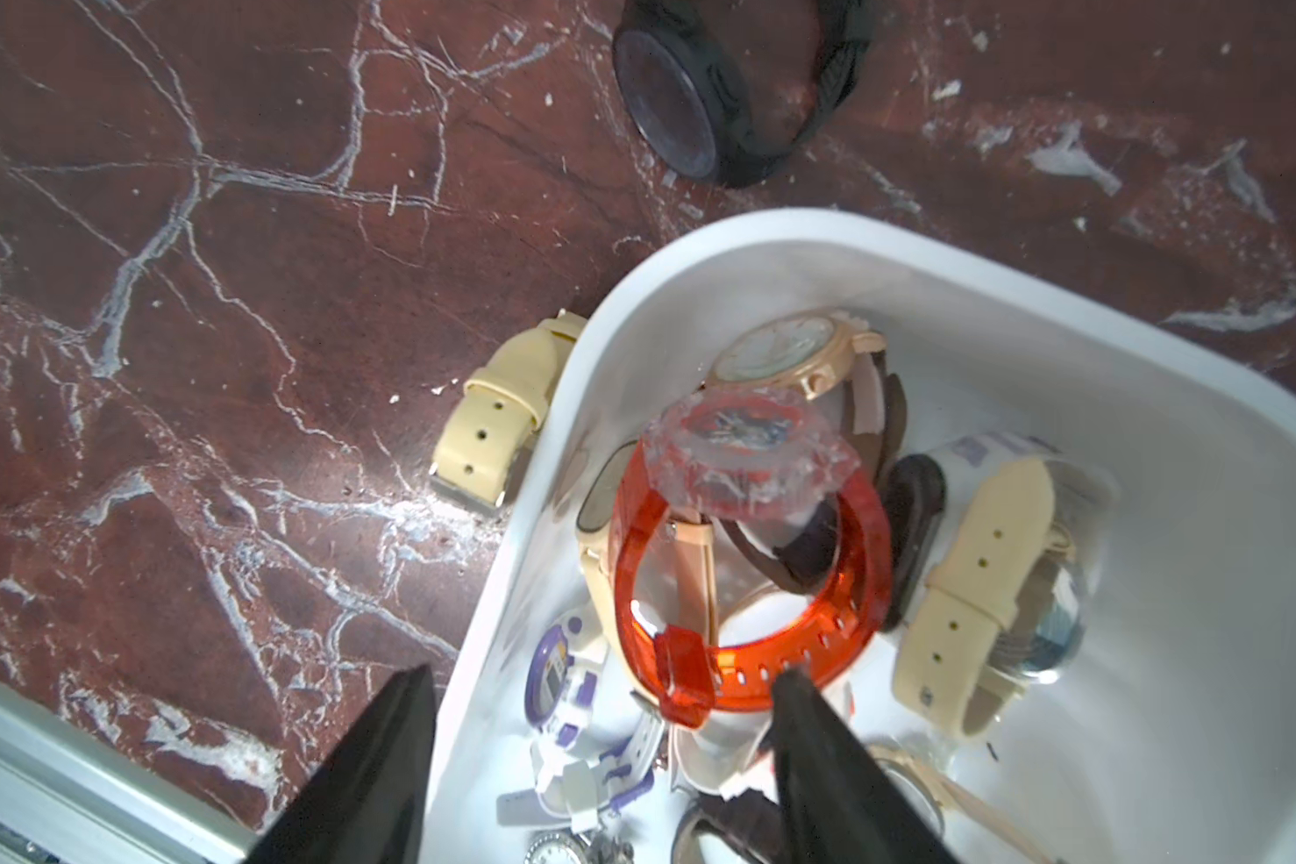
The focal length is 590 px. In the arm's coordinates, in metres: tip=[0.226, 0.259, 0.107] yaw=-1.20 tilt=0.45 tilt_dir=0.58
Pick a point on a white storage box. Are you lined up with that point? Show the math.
White storage box: at (1171, 767)
Spot straight below the gripper: (613, 600)
Gap right in the image ≈ 0.126 m
Gap up in the image ≈ -0.035 m
Image right, in the arm's axes = (cos(yaw), sin(yaw)) = (cos(-1.20), sin(-1.20)) = (0.362, -0.932)
Image up, in the arm's axes = (-sin(yaw), cos(yaw)) = (0.932, 0.362)
Move = gap right * image right + gap up * image up = 0.126 * (0.362, -0.932) + (-0.035) * (0.932, 0.362) = (0.013, -0.130) m
Goal = tip + move = (0.226, 0.259) + (0.013, -0.130) = (0.239, 0.129) m
Length of the move = sqrt(0.013^2 + (-0.130)^2) = 0.131 m
Lined up (within 0.02 m)? 0.131 >= 0.02, so no
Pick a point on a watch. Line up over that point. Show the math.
Watch: at (680, 80)
Spot straight below the gripper: (613, 600)
Gap right in the image ≈ 0.015 m
Gap up in the image ≈ 0.112 m
Image right, in the arm's axes = (cos(yaw), sin(yaw)) = (cos(-1.20), sin(-1.20)) = (0.362, -0.932)
Image up, in the arm's axes = (-sin(yaw), cos(yaw)) = (0.932, 0.362)
Move = gap right * image right + gap up * image up = 0.015 * (0.362, -0.932) + 0.112 * (0.932, 0.362) = (0.110, 0.027) m
Goal = tip + move = (0.226, 0.259) + (0.110, 0.027) = (0.336, 0.286) m
Length of the move = sqrt(0.110^2 + 0.027^2) = 0.113 m
Lined up already (within 0.02 m)? 0.113 >= 0.02, so no
